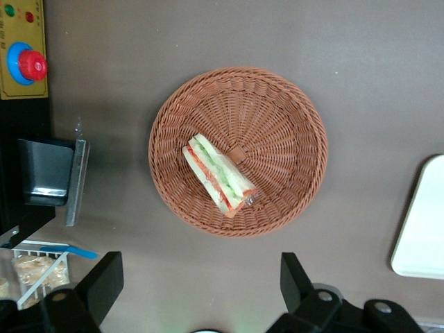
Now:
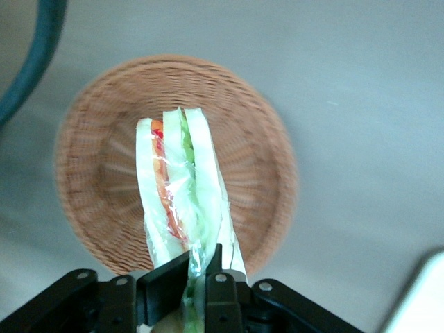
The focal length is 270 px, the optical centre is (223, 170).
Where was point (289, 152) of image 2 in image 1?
[317, 115]
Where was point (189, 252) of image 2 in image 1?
moved
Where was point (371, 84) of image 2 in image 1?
[362, 52]
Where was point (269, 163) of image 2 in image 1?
[302, 126]
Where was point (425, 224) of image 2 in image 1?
[418, 141]
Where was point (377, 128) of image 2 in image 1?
[372, 82]
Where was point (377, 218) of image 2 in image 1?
[383, 146]
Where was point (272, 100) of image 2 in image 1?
[293, 80]
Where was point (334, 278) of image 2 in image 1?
[362, 197]
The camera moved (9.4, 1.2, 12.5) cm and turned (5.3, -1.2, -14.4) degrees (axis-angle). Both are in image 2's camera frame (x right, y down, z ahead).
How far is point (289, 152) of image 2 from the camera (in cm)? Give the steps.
Same point in image 1: (317, 115)
Lens distortion: small
Without the rotation = (317, 115) rotated by (-5.3, 1.2, 14.4) degrees = (330, 166)
Parallax in x = 330 - 289 = 41 px
Pixels from centre = 330 - 223 = 107 px
Depth = (focal length * move right - pixels from centre * move ahead) / parallax = (270 * 9.4 - 107 * 12.5) / 41 = (2538 - 1337.5) / 41 = 1200.5 / 41 = 29.3 cm
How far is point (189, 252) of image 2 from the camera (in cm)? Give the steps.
Same point in image 1: it moved, so can't triangulate
Estimated depth ≈ 14.0 cm
